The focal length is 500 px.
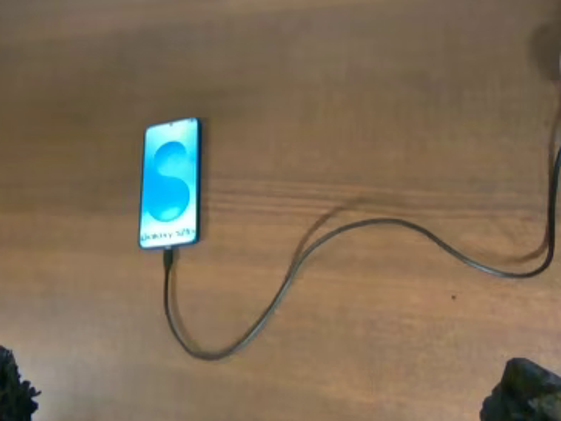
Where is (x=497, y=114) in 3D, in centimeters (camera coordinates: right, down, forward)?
(22.3, -9.9, 52.0)

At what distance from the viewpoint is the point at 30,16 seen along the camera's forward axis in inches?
30.13

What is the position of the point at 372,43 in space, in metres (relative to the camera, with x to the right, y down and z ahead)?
(0.107, -0.196, 0.586)

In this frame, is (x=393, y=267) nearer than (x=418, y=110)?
Yes

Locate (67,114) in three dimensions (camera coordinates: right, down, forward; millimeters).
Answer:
(-296, -133, 679)

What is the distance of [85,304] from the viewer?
1.889ft

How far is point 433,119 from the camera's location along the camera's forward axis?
53.6cm

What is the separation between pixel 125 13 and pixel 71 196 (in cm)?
28.5

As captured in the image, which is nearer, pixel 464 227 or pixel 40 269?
pixel 464 227

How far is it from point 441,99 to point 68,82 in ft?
1.657

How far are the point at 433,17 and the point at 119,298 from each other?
48.4cm

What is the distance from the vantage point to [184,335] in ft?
1.749

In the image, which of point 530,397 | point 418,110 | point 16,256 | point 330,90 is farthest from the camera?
point 16,256

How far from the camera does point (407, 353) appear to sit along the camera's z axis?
1.545 feet

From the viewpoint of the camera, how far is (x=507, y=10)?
555mm

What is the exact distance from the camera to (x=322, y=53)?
1.969 ft

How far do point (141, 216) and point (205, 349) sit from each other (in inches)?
6.87

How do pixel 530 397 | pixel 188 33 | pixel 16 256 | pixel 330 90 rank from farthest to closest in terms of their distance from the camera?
pixel 188 33, pixel 16 256, pixel 330 90, pixel 530 397

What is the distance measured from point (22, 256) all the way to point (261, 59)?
0.391m

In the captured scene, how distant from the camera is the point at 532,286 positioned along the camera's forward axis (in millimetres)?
462

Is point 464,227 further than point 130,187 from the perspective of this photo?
No

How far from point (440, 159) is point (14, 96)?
0.603 meters

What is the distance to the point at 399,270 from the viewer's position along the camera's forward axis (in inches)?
19.54
